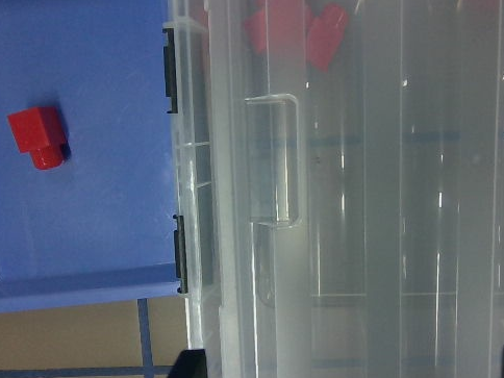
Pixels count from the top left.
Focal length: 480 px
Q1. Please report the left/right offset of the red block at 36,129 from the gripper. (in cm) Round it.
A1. Should be 27 cm left.

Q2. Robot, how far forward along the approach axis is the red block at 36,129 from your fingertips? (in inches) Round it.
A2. 12 in.

